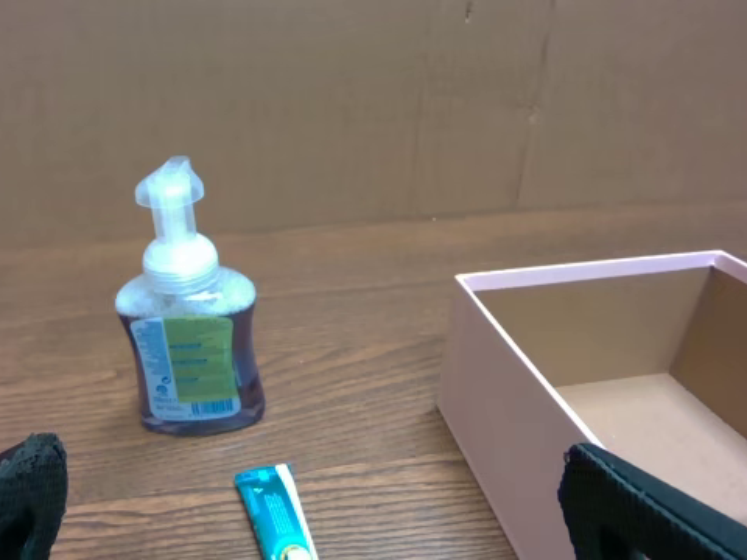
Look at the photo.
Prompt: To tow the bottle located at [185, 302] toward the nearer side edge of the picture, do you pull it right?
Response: No

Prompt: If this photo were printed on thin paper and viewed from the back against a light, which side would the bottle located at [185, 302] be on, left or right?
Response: Right

